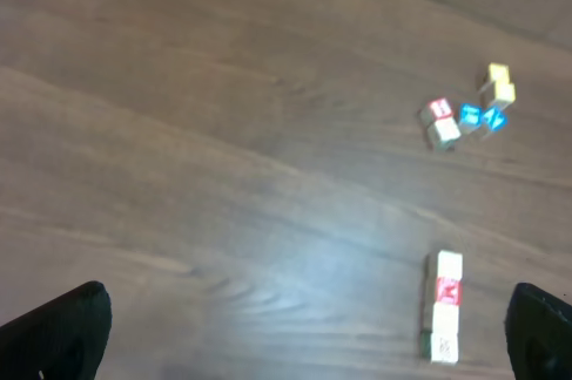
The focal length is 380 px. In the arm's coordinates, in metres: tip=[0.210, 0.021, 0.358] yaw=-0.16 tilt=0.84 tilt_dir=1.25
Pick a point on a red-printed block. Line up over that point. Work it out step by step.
Red-printed block: pixel (448, 285)
Where the gripper would land: (243, 312)
Offset right in the image ≈ 0.240 m
Offset up in the image ≈ 0.034 m
Image right, in the arm's axes = (cos(yaw), sin(yaw)) = (cos(-0.16), sin(-0.16)) = (0.987, -0.159)
Image up, in the arm's axes = (-sin(yaw), cos(yaw)) = (0.159, 0.987)
Move = offset right · image right + offset up · image up = 0.240 · (0.987, -0.159) + 0.034 · (0.159, 0.987) = (0.242, -0.005) m
Goal = tip + move = (0.210, 0.021) + (0.242, -0.005) = (0.452, 0.016) m
Length of the move = √(0.242² + (-0.005)²) = 0.242 m
Lined up before moving (within 0.02 m)? 0.242 ≥ 0.02, so no
